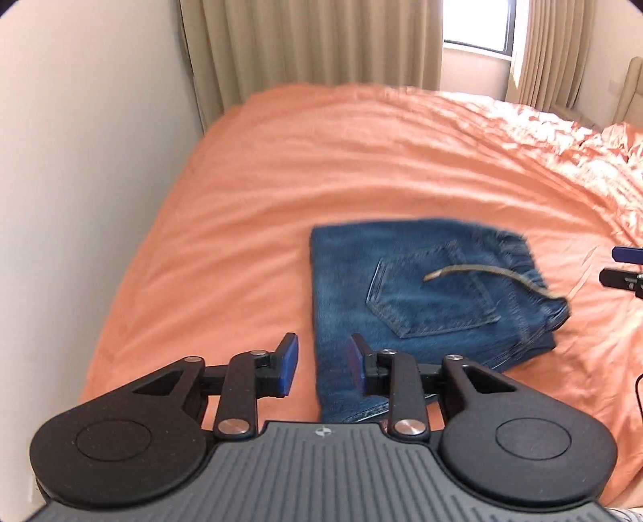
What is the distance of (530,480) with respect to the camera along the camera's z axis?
0.036 m

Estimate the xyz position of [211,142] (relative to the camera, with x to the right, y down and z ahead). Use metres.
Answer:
(-0.311, -0.359, 0.772)

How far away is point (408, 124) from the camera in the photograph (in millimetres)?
735

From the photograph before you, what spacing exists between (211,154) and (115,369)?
1.736 feet

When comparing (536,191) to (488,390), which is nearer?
(488,390)

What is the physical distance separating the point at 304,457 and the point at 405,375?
0.147ft

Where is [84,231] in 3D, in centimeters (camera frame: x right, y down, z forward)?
(-68.8, -10.5, 67.3)

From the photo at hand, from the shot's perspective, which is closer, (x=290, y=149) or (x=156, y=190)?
(x=290, y=149)

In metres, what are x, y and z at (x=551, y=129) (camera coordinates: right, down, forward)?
(0.891, -0.534, 0.807)

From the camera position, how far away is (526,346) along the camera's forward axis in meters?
0.292

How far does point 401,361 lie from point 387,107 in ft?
3.040

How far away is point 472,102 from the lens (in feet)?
3.010

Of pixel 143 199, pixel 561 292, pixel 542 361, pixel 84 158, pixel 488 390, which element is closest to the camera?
pixel 488 390

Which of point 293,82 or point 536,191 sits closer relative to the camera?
point 536,191

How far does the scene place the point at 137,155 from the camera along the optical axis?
94.8cm

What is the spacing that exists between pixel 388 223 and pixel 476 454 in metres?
0.386

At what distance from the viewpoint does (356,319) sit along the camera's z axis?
0.324 metres

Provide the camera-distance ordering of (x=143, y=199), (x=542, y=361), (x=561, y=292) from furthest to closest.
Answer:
(x=143, y=199) → (x=561, y=292) → (x=542, y=361)

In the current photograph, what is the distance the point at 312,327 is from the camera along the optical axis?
1.118 feet

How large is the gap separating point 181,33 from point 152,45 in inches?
15.47

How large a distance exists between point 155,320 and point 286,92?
35.56 inches

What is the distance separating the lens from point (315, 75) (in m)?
1.410

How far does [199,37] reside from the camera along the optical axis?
1.177m
